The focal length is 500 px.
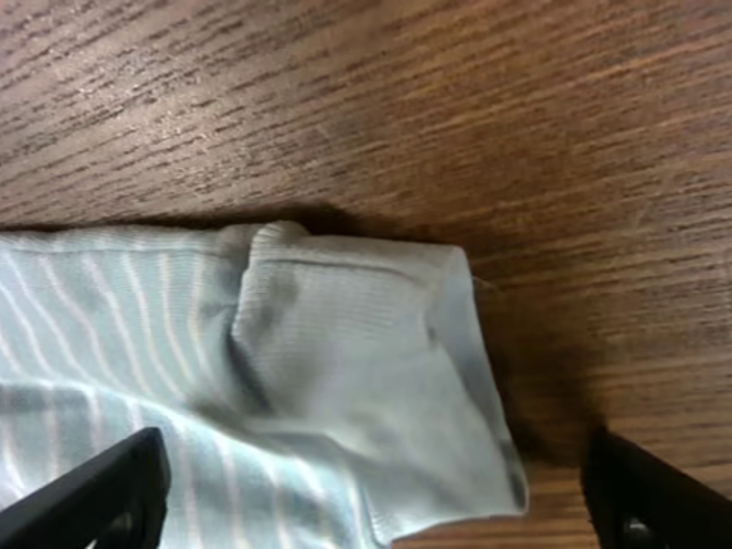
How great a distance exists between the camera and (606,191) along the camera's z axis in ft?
0.244

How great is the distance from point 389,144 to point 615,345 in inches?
2.08

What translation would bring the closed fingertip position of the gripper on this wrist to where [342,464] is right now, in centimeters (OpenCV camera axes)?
(-0.9, 0.4, 0.6)

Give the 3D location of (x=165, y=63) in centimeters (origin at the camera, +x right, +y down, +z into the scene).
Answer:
(-3.3, -3.5, 8.3)

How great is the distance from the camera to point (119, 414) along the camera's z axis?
0.118 m

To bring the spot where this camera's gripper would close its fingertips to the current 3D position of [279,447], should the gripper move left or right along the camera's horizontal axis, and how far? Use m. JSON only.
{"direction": "left", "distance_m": 0.022}

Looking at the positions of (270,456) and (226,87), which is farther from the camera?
(270,456)

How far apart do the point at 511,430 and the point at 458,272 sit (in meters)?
0.039

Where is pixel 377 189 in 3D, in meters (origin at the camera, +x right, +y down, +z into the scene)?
(0.002, -0.014, 0.084)

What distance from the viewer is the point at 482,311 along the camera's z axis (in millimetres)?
89

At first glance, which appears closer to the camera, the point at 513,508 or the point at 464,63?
the point at 464,63

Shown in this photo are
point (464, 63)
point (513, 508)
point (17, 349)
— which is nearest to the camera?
point (464, 63)

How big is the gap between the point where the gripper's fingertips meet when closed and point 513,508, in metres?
0.028

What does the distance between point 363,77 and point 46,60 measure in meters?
0.058

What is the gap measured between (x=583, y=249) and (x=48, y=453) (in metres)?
0.132

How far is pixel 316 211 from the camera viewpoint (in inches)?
3.47

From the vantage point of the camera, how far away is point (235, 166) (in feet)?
0.291

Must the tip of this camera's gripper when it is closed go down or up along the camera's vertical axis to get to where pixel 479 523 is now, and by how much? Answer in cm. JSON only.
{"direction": "down", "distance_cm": 2.3}

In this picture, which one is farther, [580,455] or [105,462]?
[580,455]

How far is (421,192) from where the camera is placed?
8.2 cm

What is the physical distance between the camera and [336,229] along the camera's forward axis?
0.291ft

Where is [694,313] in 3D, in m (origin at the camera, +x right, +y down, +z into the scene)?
(0.055, 0.006, 0.080)

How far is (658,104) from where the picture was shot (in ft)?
0.222

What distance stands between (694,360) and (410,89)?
0.067m

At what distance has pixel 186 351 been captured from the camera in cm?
9.8

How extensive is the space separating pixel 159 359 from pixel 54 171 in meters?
0.042

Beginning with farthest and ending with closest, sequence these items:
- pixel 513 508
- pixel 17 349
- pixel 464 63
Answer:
pixel 17 349 > pixel 513 508 > pixel 464 63
